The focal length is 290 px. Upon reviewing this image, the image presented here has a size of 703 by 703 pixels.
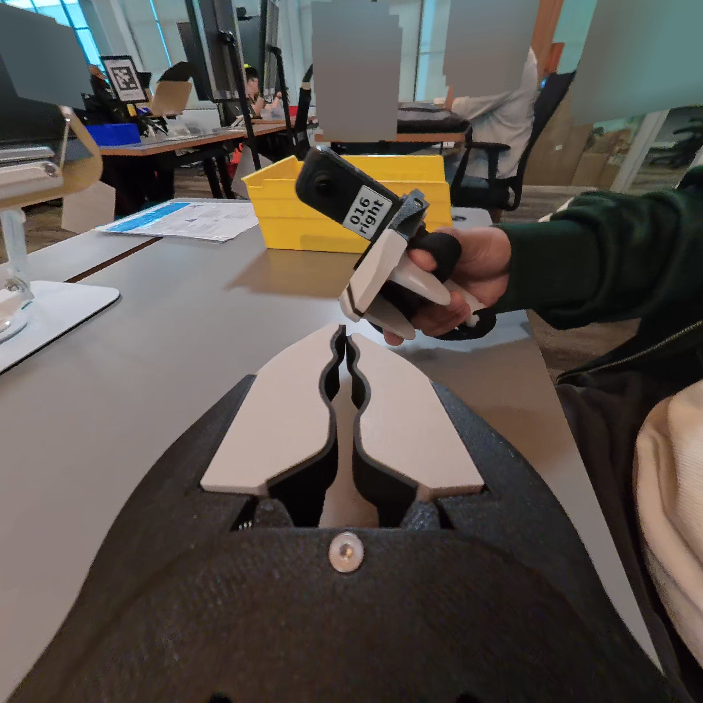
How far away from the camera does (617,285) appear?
264 mm

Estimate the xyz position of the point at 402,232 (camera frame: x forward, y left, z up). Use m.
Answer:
(0.176, -0.031, 0.071)

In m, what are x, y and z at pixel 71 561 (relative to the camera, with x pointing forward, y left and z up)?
(0.157, 0.149, -0.111)

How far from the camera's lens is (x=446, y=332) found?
23.9 cm

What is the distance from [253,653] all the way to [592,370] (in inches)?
17.28

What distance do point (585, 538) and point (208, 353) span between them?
1.014 ft

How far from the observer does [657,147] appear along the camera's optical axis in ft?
11.081

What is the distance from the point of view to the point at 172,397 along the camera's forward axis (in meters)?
0.243

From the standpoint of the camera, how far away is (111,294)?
36.9cm

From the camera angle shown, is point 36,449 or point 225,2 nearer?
point 36,449

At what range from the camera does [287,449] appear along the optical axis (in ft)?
0.237

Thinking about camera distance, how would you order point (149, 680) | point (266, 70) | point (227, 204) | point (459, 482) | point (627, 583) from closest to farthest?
point (149, 680) → point (459, 482) → point (627, 583) → point (227, 204) → point (266, 70)

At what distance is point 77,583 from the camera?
14.9 cm

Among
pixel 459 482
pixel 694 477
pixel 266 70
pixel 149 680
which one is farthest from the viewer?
pixel 266 70

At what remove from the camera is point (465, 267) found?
230mm

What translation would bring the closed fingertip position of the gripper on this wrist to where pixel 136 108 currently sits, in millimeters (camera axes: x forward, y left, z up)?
(2482, 1917, 2154)

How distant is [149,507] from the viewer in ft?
0.198

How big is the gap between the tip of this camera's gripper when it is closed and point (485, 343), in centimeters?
19.5

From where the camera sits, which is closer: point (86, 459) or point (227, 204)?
point (86, 459)

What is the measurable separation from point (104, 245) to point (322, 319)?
0.461 m

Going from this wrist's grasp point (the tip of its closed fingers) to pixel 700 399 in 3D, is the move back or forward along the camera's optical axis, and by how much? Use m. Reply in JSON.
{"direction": "forward", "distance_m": 0.073}

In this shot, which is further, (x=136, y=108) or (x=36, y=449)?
(x=136, y=108)

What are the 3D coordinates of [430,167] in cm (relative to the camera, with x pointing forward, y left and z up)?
(52.4, -14.0, 32.6)

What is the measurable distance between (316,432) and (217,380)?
8.24 inches

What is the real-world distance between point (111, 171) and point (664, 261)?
2775mm

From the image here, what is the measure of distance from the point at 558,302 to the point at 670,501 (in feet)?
0.552

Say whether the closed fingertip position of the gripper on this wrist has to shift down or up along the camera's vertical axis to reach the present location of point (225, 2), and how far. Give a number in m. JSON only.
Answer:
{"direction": "up", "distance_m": 1.112}
